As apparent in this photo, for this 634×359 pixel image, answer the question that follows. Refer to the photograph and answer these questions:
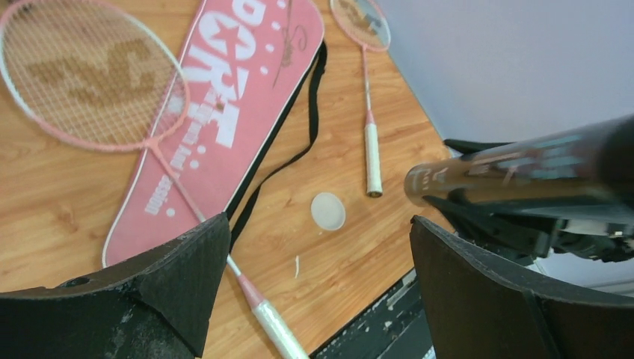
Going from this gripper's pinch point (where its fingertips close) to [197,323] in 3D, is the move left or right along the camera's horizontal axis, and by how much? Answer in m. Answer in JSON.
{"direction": "left", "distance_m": 0.041}

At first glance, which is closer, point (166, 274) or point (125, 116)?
point (166, 274)

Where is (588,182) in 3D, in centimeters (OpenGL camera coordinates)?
(16.6, 0.0, -20.0)

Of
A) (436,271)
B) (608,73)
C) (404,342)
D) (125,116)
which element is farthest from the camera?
(608,73)

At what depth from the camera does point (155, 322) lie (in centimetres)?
8.1

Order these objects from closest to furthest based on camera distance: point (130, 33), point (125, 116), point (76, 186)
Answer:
point (76, 186) → point (125, 116) → point (130, 33)

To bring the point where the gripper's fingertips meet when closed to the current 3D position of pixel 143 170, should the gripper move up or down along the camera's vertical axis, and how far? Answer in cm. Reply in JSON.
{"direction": "up", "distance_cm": 3.3}

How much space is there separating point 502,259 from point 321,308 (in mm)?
416

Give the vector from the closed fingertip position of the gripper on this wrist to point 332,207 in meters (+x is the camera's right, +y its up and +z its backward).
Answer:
(0.018, -0.026, -0.409)

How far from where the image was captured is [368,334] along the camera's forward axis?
496 mm

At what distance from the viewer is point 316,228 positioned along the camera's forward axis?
0.527 metres

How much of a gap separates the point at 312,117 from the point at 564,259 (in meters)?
0.697

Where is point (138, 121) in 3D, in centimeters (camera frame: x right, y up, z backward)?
(-24.5, 8.1, -42.7)

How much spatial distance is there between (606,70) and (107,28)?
884 millimetres

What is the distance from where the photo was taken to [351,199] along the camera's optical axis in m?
0.592

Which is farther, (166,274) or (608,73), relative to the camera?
(608,73)

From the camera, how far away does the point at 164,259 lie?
9.0 centimetres

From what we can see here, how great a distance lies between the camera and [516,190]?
25.6cm

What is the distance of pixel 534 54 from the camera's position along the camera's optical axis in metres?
0.705

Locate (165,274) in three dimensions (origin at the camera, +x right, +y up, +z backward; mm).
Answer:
(-42, -25, -86)

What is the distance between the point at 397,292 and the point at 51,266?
1.583 feet

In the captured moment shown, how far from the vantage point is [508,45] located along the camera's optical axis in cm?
73.5

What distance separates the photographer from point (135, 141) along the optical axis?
41.6cm

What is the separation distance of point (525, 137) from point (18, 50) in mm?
936

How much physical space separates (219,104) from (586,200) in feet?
1.531

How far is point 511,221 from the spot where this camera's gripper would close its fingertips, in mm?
257

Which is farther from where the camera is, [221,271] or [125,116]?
[125,116]
